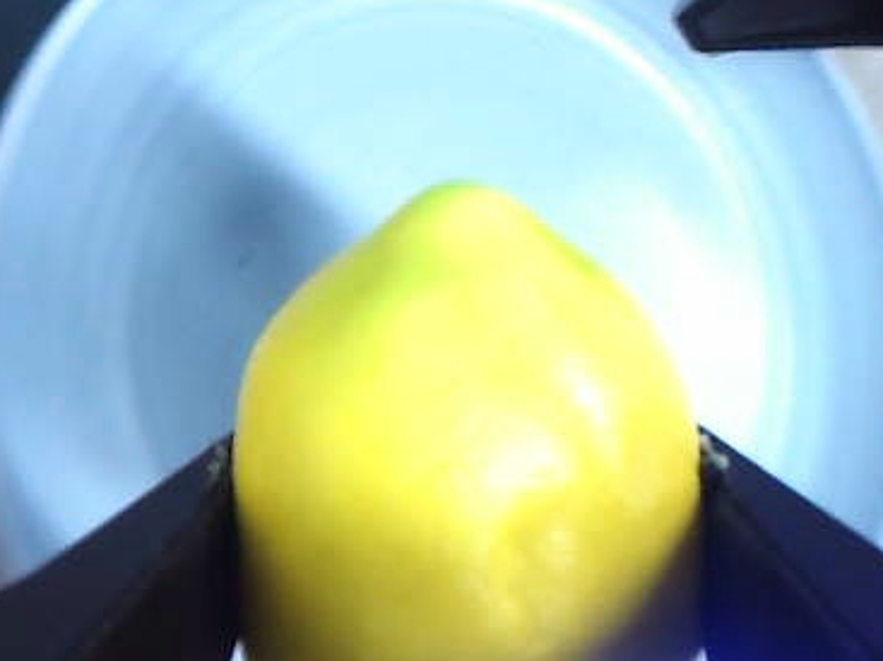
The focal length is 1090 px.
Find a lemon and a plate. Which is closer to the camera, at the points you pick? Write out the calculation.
Lemon: at (463, 590), depth ≈ 10.2 cm
Plate: at (405, 75), depth ≈ 25.4 cm
Depths: 10.2 < 25.4
Answer: lemon
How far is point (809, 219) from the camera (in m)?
0.265
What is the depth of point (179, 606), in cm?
10.3
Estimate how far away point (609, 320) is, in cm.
11.7
